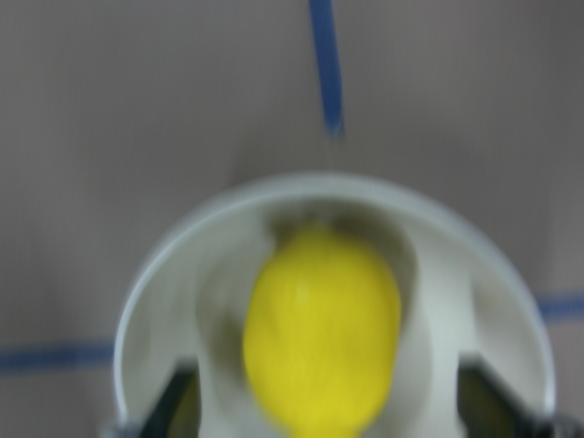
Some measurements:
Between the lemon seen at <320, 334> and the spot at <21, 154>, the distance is 18cm.
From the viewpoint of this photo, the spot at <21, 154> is 22cm away.
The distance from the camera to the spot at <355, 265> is 16cm.
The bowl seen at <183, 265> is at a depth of 16cm.
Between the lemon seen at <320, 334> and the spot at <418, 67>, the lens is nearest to the lemon seen at <320, 334>.
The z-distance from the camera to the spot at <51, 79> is 21cm.
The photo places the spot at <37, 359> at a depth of 24cm.
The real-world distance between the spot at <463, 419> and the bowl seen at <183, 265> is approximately 11cm.
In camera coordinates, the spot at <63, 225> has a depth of 23cm.
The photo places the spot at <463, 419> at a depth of 14cm.
